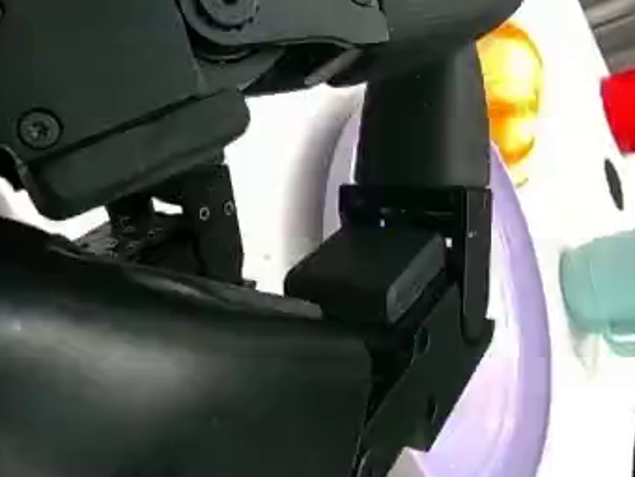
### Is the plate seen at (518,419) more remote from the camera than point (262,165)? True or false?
true

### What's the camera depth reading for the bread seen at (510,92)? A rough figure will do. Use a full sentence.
In this image, the depth of the bread seen at (510,92) is roughly 0.41 meters.

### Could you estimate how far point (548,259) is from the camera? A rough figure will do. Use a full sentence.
Point (548,259) lies at roughly 0.51 meters from the camera.

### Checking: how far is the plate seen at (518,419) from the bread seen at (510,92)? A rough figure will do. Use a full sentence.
The Euclidean distance from the plate seen at (518,419) to the bread seen at (510,92) measures 0.18 meters.

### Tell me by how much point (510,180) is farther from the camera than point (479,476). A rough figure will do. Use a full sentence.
With point (479,476) set to zero depth, point (510,180) sits at 0.07 meters.

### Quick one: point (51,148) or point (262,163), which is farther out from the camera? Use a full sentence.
Of point (262,163) and point (51,148), the more remote from the camera is point (262,163).

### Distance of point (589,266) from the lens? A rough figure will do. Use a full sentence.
Looking through the camera, point (589,266) is about 0.51 meters away.

